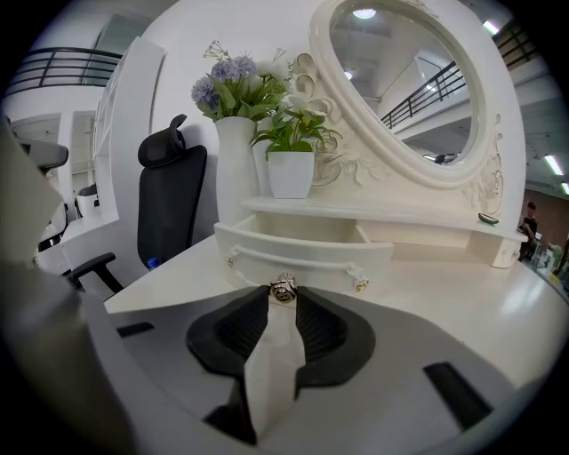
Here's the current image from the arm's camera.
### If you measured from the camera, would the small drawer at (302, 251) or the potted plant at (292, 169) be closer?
The small drawer.

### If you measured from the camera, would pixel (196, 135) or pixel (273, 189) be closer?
Pixel (273, 189).

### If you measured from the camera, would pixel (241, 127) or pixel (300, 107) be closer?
Pixel (300, 107).

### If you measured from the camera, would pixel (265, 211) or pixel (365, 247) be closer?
Pixel (365, 247).

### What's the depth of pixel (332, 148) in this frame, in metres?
0.221 m.

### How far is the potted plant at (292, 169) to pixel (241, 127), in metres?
0.132 m.

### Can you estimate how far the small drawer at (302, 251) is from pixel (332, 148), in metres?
0.208 m.

